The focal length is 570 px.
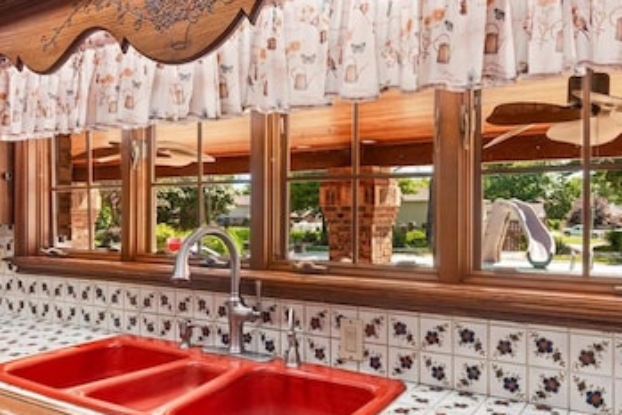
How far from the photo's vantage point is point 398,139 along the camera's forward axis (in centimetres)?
177

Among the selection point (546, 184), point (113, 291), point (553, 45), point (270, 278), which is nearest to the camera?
point (553, 45)

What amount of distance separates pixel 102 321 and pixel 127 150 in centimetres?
70

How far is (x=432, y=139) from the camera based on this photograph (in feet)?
5.57

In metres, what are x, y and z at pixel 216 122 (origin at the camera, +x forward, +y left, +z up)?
(2.15, 0.36, 0.32)

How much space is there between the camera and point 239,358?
1.81 meters

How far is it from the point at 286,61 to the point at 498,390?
1.06 m

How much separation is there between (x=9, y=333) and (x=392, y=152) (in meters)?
1.63

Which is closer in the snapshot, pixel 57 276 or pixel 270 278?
pixel 270 278

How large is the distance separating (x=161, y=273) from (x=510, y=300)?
4.00 feet

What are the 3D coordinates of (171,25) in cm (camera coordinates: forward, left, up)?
(143, 35, 46)

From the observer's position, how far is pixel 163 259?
2249mm

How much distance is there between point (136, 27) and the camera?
59.2 inches

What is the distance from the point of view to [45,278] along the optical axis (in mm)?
2475

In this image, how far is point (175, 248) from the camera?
2.24 m

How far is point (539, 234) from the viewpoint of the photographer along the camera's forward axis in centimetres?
155

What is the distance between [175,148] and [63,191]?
71cm

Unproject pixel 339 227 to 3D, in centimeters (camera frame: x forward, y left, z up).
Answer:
(187, -9, -6)

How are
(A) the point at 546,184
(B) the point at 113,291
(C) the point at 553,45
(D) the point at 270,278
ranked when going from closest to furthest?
(C) the point at 553,45 → (A) the point at 546,184 → (D) the point at 270,278 → (B) the point at 113,291

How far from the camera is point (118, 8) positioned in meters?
1.55

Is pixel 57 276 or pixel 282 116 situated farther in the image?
pixel 57 276

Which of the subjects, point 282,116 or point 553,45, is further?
point 282,116

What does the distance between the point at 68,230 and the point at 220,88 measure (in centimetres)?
124
